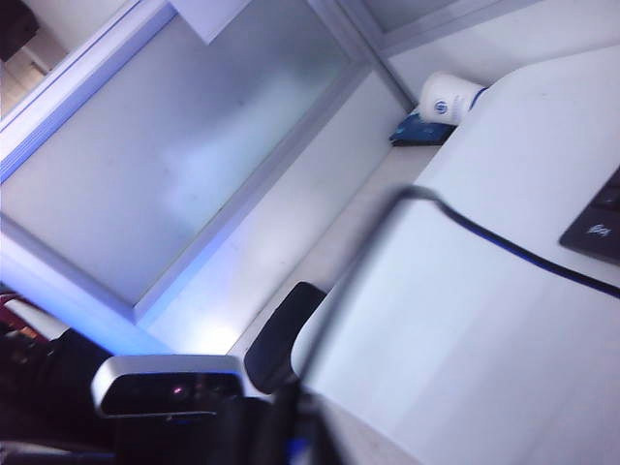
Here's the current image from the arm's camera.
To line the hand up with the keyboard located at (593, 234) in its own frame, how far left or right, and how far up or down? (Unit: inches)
In gripper coordinates, pointing the fingers straight at the keyboard located at (593, 234) calls for a shift of 7.8 in to the right and 3.2 in down.
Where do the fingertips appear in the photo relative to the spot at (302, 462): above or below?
The fingertips appear above the spot at (302, 462) in the photo.
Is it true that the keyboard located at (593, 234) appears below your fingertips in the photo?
No.
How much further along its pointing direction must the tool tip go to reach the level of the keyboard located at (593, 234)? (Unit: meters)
About 0.204 m, forward only.
